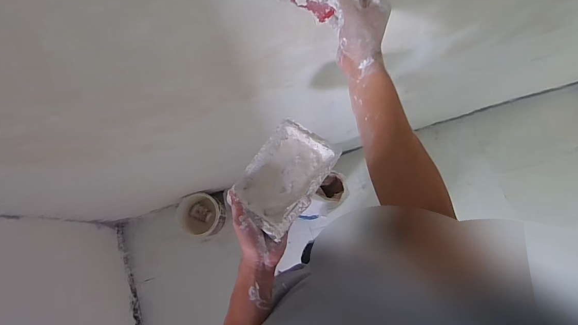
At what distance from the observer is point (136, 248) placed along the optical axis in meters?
1.409

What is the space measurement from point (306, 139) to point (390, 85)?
0.600 ft

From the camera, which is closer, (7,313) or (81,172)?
(7,313)

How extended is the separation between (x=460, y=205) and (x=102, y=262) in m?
1.671

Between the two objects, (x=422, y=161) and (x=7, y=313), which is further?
(x=7, y=313)

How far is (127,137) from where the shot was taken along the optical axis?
1.038 meters

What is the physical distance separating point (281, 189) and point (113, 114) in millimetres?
713

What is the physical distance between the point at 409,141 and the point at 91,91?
903 millimetres

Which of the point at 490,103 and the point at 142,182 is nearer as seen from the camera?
the point at 142,182

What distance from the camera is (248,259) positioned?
47.9 cm

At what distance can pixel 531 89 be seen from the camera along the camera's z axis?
1.421 meters

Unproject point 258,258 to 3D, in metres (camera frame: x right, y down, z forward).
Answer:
(-0.047, 0.151, 0.477)

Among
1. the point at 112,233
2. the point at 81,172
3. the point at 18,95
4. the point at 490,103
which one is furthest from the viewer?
the point at 490,103

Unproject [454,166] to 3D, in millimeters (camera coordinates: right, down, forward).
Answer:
(830, 18, 1540)

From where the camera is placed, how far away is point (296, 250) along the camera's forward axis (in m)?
1.402

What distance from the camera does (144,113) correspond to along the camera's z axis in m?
1.040

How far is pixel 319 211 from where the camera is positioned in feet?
3.629

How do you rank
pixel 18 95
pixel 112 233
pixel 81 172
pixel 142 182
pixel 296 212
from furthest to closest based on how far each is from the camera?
pixel 112 233 → pixel 142 182 → pixel 81 172 → pixel 18 95 → pixel 296 212

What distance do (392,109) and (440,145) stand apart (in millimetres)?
1332

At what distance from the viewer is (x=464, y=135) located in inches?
58.06

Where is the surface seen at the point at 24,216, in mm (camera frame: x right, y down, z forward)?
(-809, 167, 917)

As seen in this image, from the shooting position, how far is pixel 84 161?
94.9cm

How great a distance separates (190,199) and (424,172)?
1159 millimetres
